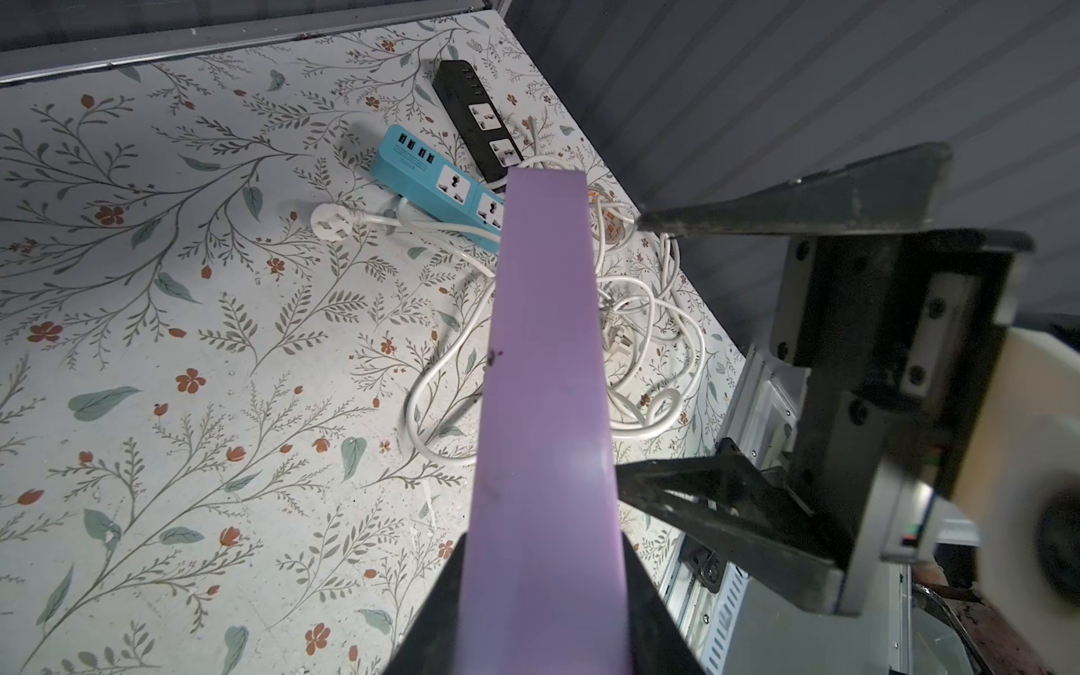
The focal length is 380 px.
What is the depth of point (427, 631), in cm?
6.6
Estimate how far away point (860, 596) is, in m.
0.125
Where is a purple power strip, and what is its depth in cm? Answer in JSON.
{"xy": [541, 610], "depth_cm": 6.6}
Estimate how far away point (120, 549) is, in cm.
23.9
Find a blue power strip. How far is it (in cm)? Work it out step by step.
Pixel: (410, 167)
Opposite edges: (425, 211), (455, 166)
Apparent span = √((455 - 425)² + (211 - 166)²) = 54 px
Actual span ≈ 5.8 cm
Depth = focal length × actual span / apparent span = 380 × 5.8 / 54 = 40.8 cm
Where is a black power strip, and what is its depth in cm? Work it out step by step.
Pixel: (467, 102)
Opposite edges: (457, 128), (494, 107)
Apparent span = √((494 - 457)² + (128 - 107)²) = 43 px
Actual span ≈ 5.5 cm
Depth = focal length × actual span / apparent span = 380 × 5.5 / 43 = 48.6 cm
